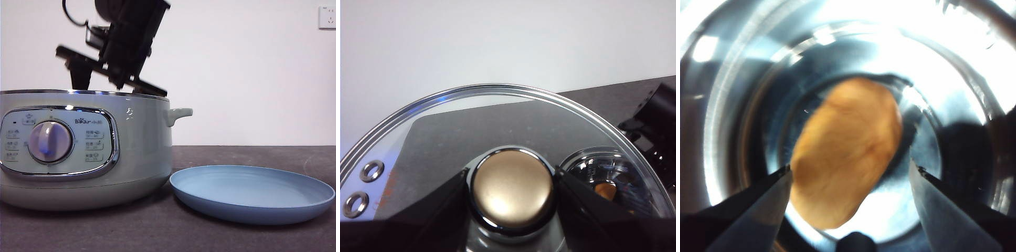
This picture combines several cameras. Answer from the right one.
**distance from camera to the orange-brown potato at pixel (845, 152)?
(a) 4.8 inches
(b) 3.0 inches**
(a)

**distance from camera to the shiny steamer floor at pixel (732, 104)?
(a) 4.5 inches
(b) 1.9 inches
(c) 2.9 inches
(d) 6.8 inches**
(d)

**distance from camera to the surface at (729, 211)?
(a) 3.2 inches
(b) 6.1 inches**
(a)

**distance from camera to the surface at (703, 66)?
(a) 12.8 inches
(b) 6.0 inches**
(b)

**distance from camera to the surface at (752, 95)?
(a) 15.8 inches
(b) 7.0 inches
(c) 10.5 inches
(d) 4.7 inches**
(b)

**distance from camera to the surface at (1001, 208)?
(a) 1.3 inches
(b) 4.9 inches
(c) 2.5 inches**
(b)

